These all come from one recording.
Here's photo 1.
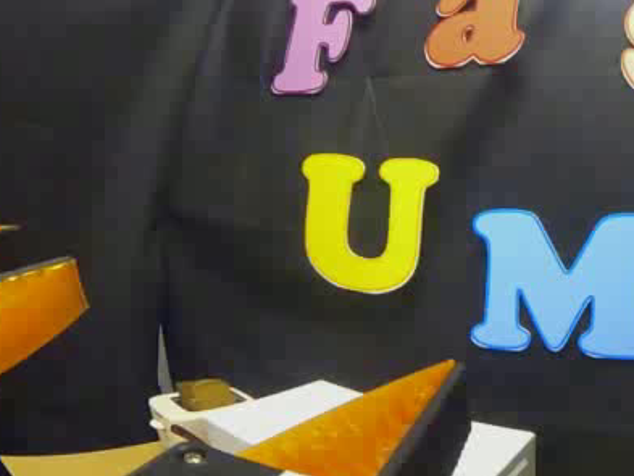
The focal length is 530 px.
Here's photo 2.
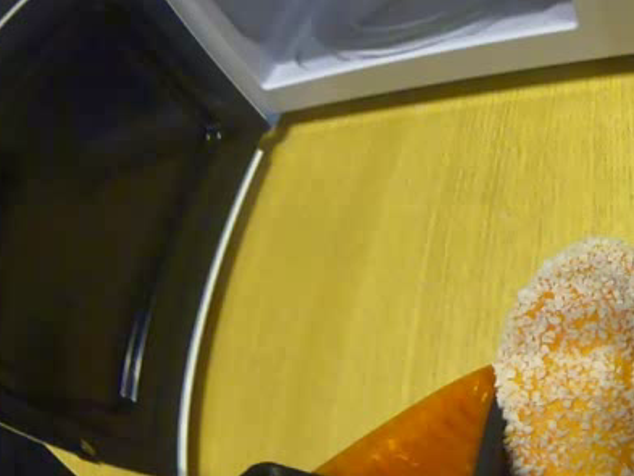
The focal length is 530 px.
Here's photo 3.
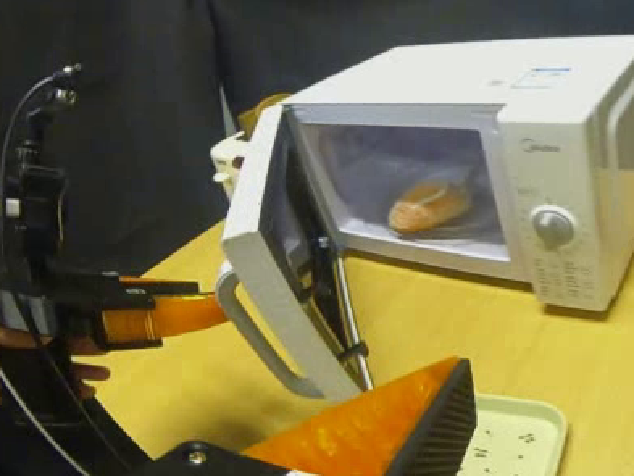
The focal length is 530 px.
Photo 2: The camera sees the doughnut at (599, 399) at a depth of 9.7 centimetres.
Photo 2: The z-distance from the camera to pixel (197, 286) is 38.9 centimetres.
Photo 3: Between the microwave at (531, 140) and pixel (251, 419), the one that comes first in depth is the microwave at (531, 140).
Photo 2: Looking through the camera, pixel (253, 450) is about 32.9 centimetres away.
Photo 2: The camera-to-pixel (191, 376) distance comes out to 36.8 centimetres.
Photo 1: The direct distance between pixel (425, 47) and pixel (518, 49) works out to 20.8 centimetres.
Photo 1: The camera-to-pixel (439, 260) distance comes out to 91.3 centimetres.
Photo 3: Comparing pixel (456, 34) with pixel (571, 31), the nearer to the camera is pixel (571, 31).
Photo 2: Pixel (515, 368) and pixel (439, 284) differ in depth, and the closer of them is pixel (515, 368).
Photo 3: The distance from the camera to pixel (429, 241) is 64.7 centimetres.
